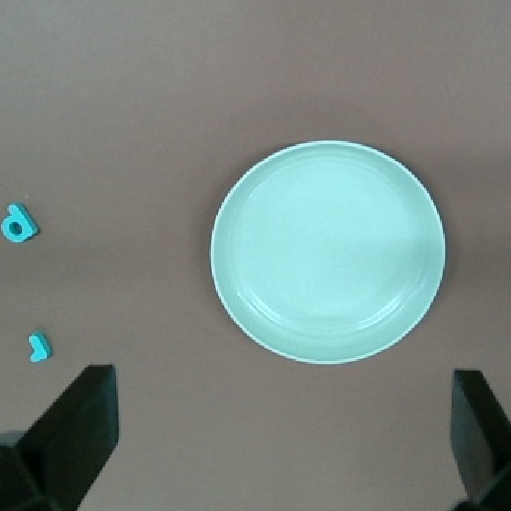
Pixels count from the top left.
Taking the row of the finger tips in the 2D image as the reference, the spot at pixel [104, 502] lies below it.
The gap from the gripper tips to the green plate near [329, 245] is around 13 inches.
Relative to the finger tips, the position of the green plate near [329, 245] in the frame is higher.
